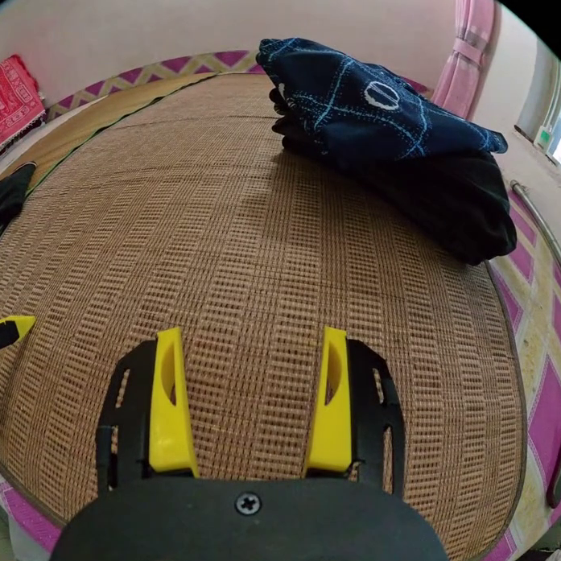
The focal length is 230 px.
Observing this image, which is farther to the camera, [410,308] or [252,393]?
[410,308]

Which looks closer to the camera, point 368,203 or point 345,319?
point 345,319

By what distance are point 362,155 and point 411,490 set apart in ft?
1.168

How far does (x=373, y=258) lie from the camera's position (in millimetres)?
271

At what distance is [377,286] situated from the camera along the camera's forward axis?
248 millimetres

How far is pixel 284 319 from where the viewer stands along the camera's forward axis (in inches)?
8.38

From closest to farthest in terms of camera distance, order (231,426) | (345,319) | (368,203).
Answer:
(231,426), (345,319), (368,203)

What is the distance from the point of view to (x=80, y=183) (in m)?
0.346

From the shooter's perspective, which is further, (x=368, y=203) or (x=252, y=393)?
(x=368, y=203)

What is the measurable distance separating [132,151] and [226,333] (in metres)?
0.490

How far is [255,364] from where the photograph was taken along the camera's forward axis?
18.6 centimetres

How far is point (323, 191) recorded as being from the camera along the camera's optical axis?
0.339 m

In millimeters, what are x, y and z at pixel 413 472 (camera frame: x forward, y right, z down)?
(139, 131, 165)

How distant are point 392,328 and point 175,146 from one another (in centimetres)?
50.8

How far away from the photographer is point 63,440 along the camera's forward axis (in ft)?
0.378

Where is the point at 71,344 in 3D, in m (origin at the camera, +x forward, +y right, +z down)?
(0.174, -0.228, 0.058)

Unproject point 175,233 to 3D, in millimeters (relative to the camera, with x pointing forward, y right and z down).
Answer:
(270, -130, -65)

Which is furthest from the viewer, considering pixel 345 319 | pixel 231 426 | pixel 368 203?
pixel 368 203

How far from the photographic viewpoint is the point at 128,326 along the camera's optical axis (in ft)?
0.633

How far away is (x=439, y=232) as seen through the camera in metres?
0.295

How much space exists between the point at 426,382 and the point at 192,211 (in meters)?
0.347

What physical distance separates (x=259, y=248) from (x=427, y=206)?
0.249 meters

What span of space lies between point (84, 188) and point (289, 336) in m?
0.478
